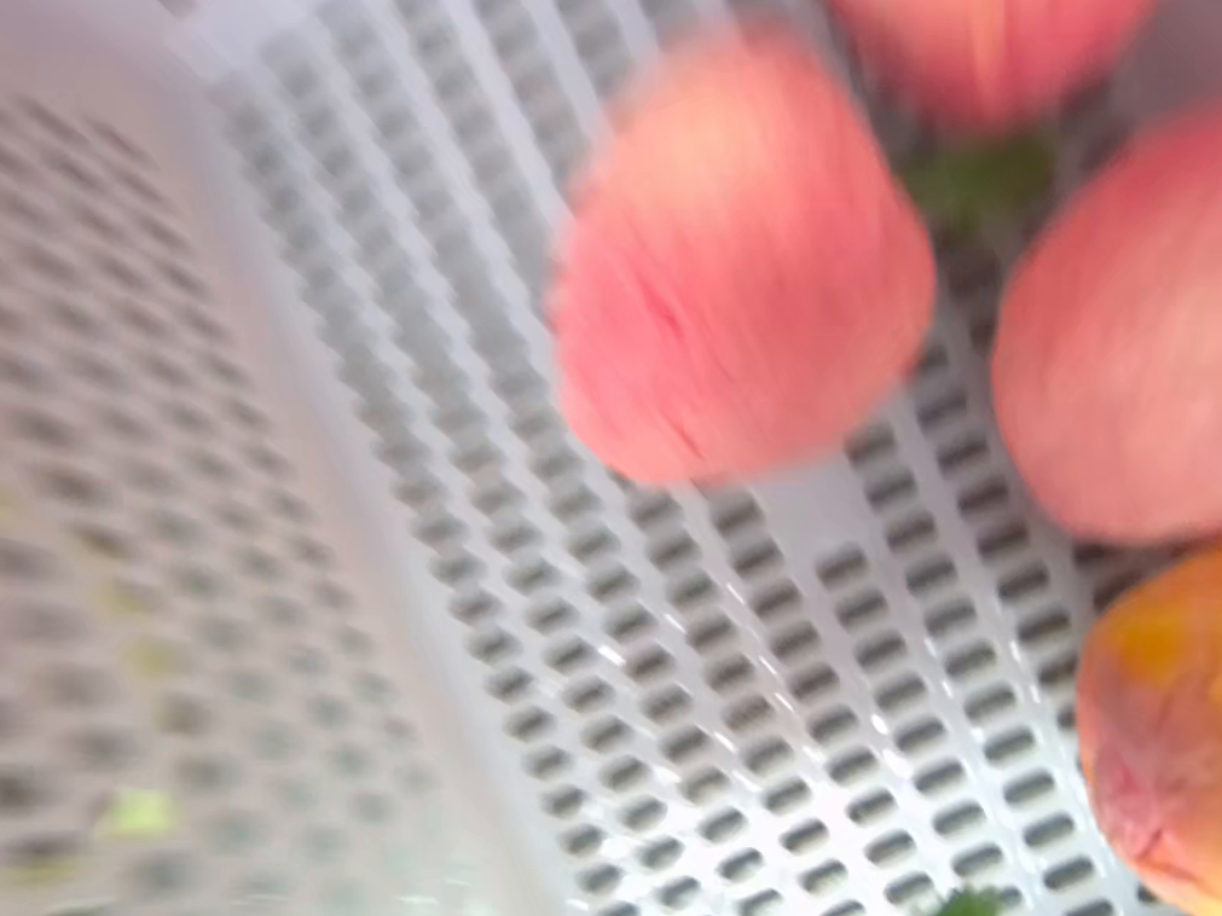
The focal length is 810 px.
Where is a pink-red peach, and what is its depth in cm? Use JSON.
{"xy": [747, 271], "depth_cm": 11.7}
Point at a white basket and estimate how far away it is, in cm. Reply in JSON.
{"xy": [30, 291], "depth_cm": 14.4}
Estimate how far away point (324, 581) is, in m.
0.175
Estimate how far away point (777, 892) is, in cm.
18.9
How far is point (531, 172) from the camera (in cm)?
18.1
